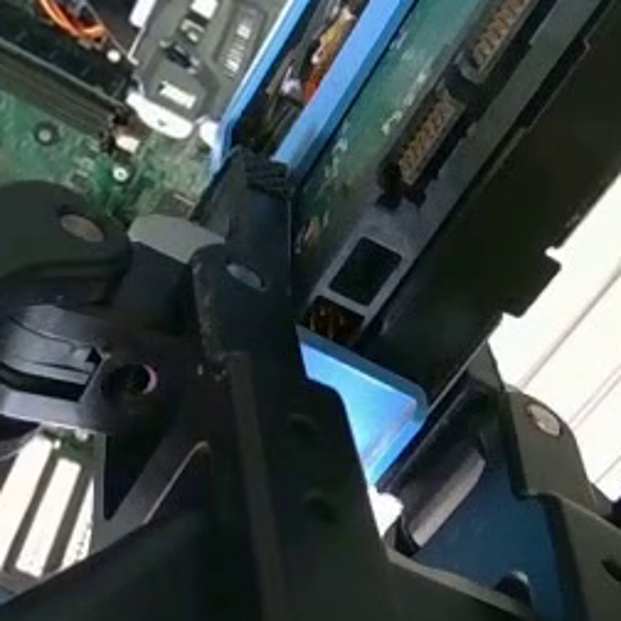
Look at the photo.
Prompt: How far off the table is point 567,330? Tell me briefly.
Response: It's 0 cm up.

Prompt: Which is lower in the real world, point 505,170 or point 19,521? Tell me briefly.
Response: Point 19,521 is lower.

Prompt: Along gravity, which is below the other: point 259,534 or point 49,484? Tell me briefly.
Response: It's point 49,484.

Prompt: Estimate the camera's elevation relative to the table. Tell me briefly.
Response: It's 43 cm up.

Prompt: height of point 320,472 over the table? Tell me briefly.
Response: It's 37 cm up.

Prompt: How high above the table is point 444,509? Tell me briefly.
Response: Its height is 34 cm.

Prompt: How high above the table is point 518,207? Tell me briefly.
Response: Its height is 33 cm.

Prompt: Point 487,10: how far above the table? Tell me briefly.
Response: It's 32 cm up.

